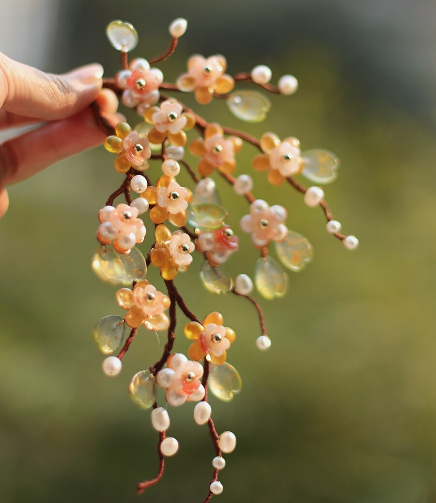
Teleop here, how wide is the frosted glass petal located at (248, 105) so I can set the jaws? 0.011 metres.
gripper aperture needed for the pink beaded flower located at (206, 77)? 0.019 metres.
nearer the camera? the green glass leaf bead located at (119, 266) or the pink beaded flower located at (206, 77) The green glass leaf bead.
